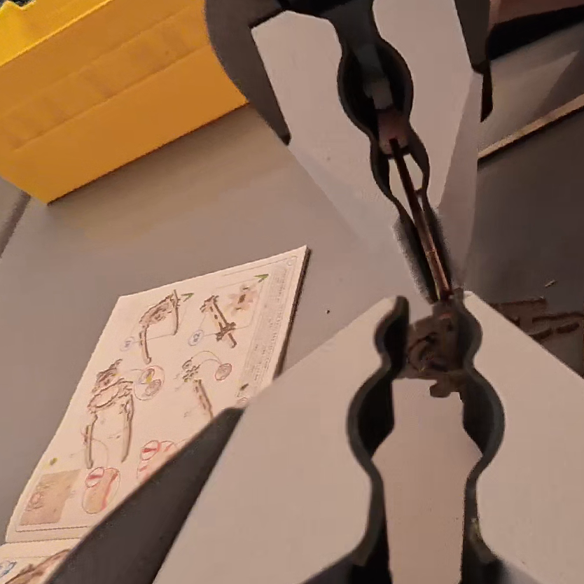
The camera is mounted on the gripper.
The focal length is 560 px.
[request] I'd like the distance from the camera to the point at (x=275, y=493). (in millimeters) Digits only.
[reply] 80
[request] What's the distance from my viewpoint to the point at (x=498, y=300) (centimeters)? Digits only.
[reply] 22.3
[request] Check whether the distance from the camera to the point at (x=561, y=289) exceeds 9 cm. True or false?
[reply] True.
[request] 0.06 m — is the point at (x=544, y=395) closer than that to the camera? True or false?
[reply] False.
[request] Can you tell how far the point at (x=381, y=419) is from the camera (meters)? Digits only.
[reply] 0.103
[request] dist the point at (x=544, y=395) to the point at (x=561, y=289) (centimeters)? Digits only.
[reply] 13.7
